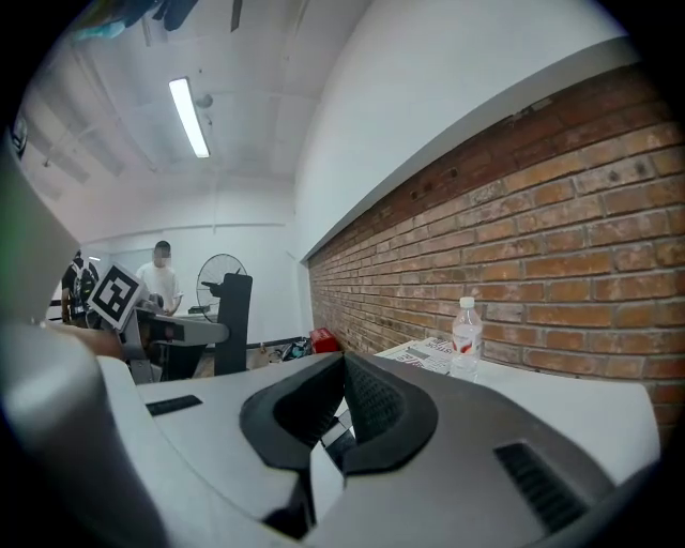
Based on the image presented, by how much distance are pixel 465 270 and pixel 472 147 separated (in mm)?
408

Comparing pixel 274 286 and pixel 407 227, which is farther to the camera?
pixel 274 286

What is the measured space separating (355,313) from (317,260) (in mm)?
1191

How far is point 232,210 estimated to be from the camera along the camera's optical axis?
241.7cm

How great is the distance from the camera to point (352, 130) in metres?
0.761

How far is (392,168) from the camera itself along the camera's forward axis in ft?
1.753

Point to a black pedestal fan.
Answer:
(222,269)

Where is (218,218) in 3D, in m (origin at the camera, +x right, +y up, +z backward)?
(-2.148, 0.921, -2.318)

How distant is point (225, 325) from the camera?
0.637 feet

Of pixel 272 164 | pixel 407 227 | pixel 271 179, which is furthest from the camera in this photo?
pixel 271 179

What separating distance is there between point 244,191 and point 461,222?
3.280 metres

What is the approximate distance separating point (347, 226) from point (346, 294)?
0.559 m

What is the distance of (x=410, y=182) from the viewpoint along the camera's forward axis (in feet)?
2.080

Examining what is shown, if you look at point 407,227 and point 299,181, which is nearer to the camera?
point 407,227

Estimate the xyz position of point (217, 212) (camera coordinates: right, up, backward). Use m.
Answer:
(-2.182, 1.040, -2.308)

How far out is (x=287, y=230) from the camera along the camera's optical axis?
2.792 m

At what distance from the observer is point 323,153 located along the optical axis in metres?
1.245

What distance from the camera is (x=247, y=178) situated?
2528 millimetres
